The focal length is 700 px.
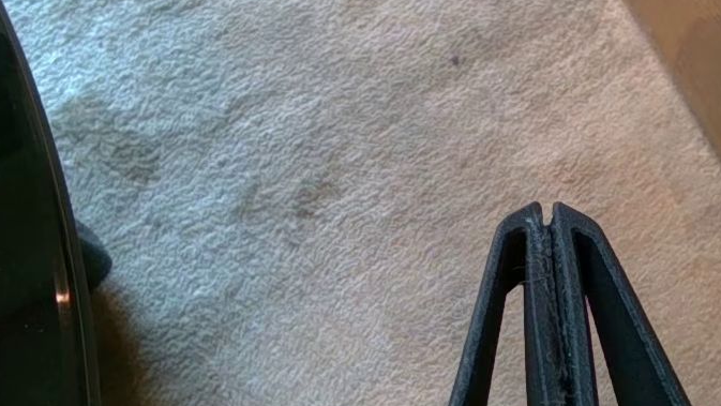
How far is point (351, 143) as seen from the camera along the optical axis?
0.727 m

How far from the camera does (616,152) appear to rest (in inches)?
26.96

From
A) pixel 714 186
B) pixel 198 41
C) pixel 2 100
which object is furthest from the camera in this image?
pixel 198 41

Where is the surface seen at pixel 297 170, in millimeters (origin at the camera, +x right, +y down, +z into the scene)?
(-59, -30, 728)

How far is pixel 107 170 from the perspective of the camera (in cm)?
75.7

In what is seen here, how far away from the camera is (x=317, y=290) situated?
2.287 ft

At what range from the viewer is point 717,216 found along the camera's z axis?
2.146 ft

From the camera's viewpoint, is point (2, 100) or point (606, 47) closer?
point (2, 100)

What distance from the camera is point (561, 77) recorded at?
0.711 meters

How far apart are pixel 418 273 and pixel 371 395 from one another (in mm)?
126

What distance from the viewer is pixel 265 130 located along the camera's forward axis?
0.743 m

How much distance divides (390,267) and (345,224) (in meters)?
0.062

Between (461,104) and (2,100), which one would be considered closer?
(2,100)

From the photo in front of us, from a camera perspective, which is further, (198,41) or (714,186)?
(198,41)

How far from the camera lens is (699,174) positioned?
667 mm

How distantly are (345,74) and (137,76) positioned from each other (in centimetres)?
21.1

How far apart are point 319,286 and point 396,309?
79mm

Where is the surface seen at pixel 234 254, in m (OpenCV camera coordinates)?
(-0.119, 0.053, 0.718)

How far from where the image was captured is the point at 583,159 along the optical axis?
2.258 feet

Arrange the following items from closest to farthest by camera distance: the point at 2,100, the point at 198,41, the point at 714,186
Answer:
the point at 2,100
the point at 714,186
the point at 198,41

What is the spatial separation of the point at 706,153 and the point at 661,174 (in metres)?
0.052

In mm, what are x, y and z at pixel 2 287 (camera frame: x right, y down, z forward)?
(-121, 30, 264)

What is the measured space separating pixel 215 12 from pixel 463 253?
36.0cm
